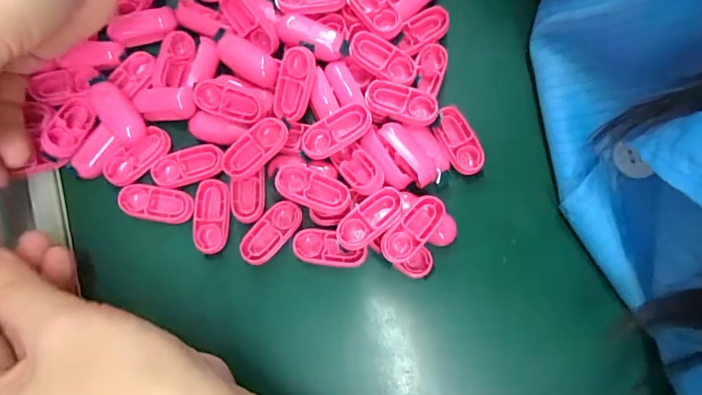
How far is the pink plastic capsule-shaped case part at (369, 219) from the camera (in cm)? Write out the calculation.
Opposite edges: (339, 244), (400, 193)
Actual span ≈ 3.6 cm
Span in pixels = √((400 − 339)² + (244 − 193)²) = 80 px
Focal length ≈ 480 px
Depth = focal length × actual span ÷ span in pixels = 480 × 3.6 ÷ 80 = 21.6 cm
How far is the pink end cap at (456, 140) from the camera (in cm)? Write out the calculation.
Opposite edges: (441, 108), (477, 174)
Actual span ≈ 3.6 cm
Span in pixels = √((477 − 441)² + (174 − 108)²) = 75 px
Depth = focal length × actual span ÷ span in pixels = 480 × 3.6 ÷ 75 = 23.0 cm
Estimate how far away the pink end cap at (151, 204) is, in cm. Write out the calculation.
Opposite edges: (117, 196), (194, 210)
Actual span ≈ 3.6 cm
Span in pixels = √((194 − 117)² + (210 − 196)²) = 78 px
Depth = focal length × actual span ÷ span in pixels = 480 × 3.6 ÷ 78 = 22.2 cm
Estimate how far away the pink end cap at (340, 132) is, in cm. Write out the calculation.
Opposite edges: (302, 151), (370, 111)
Actual span ≈ 3.6 cm
Span in pixels = √((370 − 302)² + (151 − 111)²) = 79 px
Depth = focal length × actual span ÷ span in pixels = 480 × 3.6 ÷ 79 = 21.9 cm
